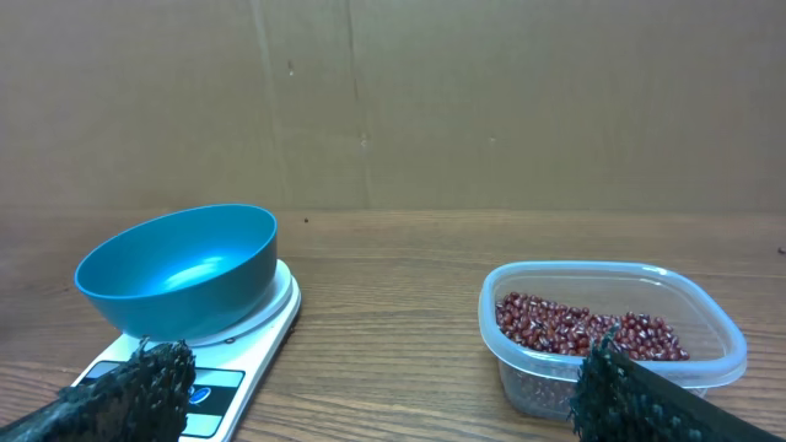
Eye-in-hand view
1. Would the fingertips end up short of the white scale at [236, 354] if the gripper moved forward exactly 26cm?
(A) Yes (B) No
(B)
2. Which way along the left-right axis of the frame is the light blue bowl at [184, 301] from the hand?
(A) left (B) right
(A)
3. Assuming the camera doesn't move, which way should the white scale at [236, 354] be pushed sideways so it sits in the horizontal centre of the image?
(A) right (B) left
(A)
